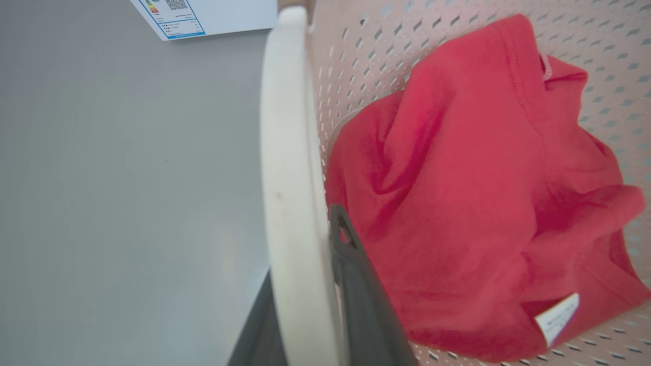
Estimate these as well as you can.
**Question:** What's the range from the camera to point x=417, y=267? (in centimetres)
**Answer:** 15.7 centimetres

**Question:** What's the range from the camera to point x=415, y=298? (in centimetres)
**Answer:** 15.8 centimetres

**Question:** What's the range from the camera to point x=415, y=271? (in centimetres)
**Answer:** 15.8 centimetres

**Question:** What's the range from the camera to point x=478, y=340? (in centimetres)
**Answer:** 15.7 centimetres

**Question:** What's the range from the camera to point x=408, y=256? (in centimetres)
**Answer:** 16.0 centimetres

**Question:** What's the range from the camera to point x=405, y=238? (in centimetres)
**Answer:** 16.1 centimetres

